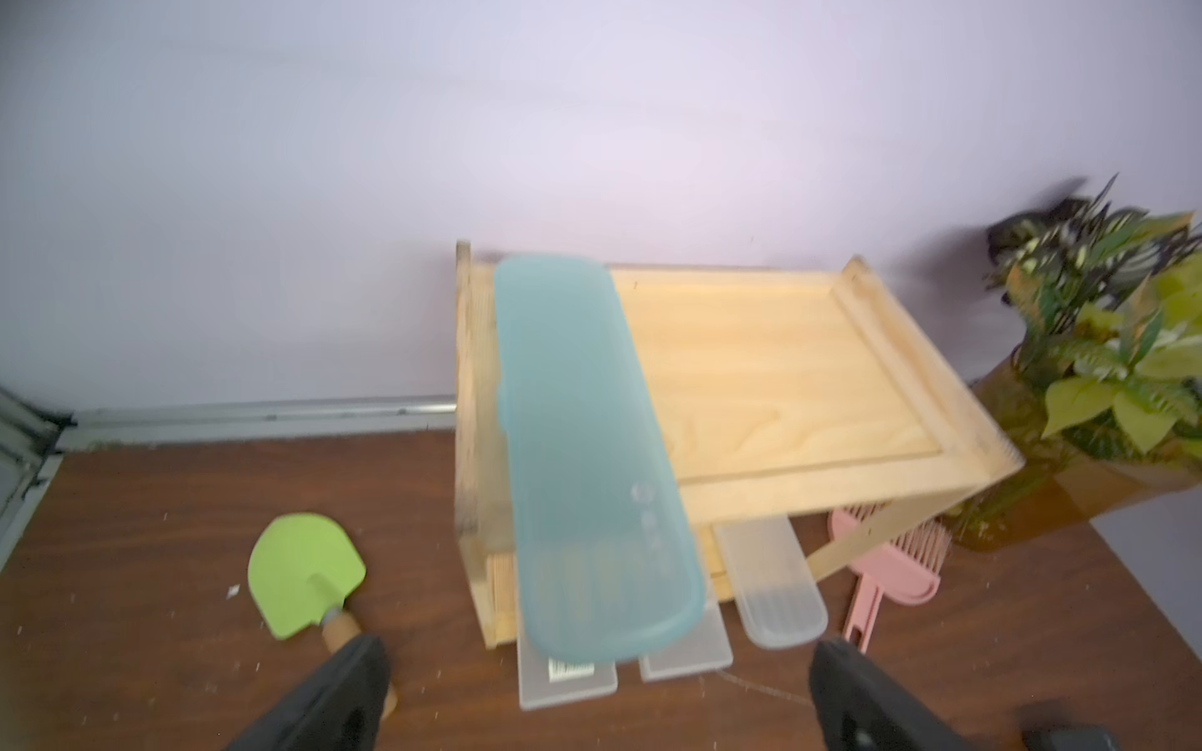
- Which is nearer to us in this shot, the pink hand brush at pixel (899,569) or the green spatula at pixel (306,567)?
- Looks like the green spatula.
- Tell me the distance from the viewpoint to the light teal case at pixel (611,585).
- Close to 16 cm.
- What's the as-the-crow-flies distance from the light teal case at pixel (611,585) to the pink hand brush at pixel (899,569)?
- Close to 43 cm.
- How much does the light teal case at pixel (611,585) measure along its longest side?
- My estimate is 19 cm.
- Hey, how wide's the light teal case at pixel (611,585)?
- Close to 7 cm.
